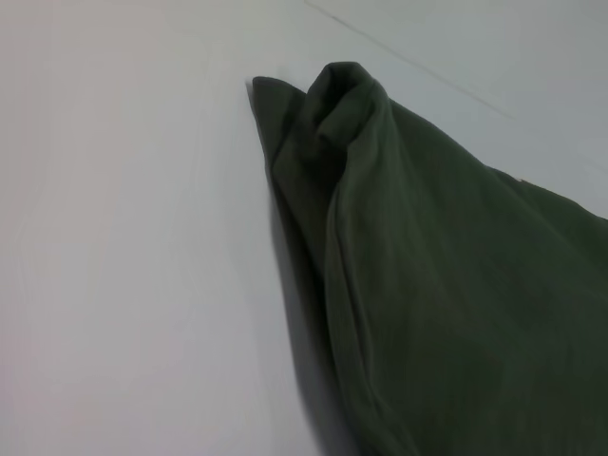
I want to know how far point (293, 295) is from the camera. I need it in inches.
approximately 8.7 in
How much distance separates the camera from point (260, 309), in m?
approximately 0.209 m
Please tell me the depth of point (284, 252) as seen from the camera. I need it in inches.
approximately 9.1 in
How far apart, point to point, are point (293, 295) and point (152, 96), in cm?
approximately 9.7 cm
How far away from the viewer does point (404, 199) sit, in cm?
approximately 29.6 cm
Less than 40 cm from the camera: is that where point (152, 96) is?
yes
